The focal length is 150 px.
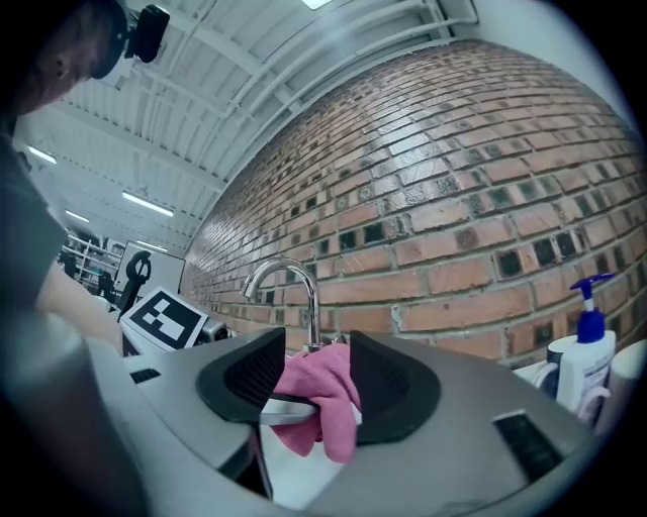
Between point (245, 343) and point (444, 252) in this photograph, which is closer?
point (245, 343)

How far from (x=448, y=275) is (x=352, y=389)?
0.780ft

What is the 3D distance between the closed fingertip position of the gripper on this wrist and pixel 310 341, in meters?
0.19

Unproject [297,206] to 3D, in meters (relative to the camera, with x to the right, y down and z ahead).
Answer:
(-0.081, -0.186, 0.552)

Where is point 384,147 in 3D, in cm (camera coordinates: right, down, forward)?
(19.6, -32.5, 38.0)

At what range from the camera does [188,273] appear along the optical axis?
213.8 cm

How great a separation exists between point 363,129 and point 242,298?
0.85 meters

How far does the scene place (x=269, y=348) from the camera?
0.08 meters

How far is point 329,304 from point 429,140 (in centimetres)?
50.2

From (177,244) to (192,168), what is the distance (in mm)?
3138

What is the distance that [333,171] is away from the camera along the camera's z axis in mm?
488

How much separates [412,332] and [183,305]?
33.2cm

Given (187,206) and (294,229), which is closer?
(294,229)

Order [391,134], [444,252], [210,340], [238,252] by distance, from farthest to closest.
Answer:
[238,252]
[391,134]
[444,252]
[210,340]

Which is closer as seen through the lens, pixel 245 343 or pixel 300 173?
pixel 245 343

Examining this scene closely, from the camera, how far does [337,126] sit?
57.4cm

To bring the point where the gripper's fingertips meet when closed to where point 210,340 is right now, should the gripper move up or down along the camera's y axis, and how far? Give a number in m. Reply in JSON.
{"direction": "down", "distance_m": 0.029}

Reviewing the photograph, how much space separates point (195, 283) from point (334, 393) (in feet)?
6.43

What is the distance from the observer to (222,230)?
1.18 meters

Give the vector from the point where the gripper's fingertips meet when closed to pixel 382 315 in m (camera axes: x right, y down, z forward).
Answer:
(0.129, 0.062, 0.165)

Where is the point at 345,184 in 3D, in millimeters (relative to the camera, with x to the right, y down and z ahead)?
(79, -219, 435)

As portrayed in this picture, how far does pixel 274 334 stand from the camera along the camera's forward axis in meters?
0.09

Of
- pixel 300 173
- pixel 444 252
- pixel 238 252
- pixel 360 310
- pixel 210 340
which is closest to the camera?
pixel 210 340

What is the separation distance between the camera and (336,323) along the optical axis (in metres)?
0.33

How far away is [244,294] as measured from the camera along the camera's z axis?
20.5 cm

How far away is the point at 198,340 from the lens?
0.362 feet

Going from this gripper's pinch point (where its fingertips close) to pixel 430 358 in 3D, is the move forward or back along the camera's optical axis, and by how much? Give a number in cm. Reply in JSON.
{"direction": "back", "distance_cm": 5.5}
